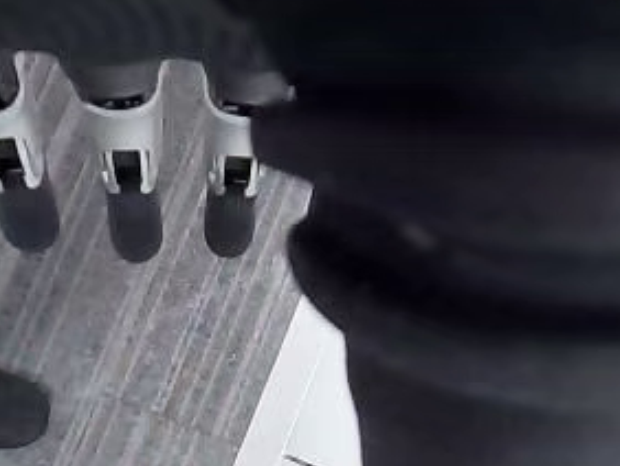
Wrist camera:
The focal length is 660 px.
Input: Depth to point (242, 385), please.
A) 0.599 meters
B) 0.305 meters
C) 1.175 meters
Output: A) 0.599 meters
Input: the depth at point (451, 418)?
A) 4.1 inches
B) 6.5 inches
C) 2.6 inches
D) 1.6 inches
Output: C) 2.6 inches
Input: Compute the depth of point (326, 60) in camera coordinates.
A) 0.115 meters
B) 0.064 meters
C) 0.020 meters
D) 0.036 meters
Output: B) 0.064 meters
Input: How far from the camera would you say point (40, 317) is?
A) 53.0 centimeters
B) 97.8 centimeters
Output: A) 53.0 centimeters
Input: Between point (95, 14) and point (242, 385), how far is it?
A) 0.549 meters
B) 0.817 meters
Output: A) 0.549 meters
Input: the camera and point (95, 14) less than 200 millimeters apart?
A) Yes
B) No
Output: A) Yes
